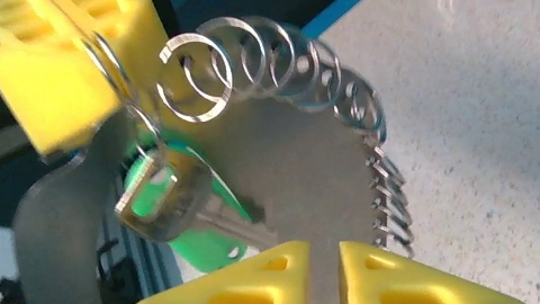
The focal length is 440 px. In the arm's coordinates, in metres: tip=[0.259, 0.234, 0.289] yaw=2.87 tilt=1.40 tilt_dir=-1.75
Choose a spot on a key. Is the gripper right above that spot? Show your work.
Key: at (169, 205)
Going straight down, the gripper lands: below the image
Offset right in the image ≈ -0.039 m
Offset up in the image ≈ 0.019 m
Image right, in the arm's axes = (cos(yaw), sin(yaw)) = (cos(2.87), sin(2.87)) = (-0.963, 0.268)
Image up, in the arm's axes = (-sin(yaw), cos(yaw)) = (-0.268, -0.963)
Move = offset right × image right + offset up × image up = -0.039 × (-0.963, 0.268) + 0.019 × (-0.268, -0.963) = (0.032, -0.029) m
Goal = tip + move = (0.259, 0.234) + (0.032, -0.029) = (0.291, 0.205) m
Length of the move = √(0.032² + (-0.029)²) = 0.043 m
Lined up (within 0.02 m)? 0.043 ≥ 0.02, so no
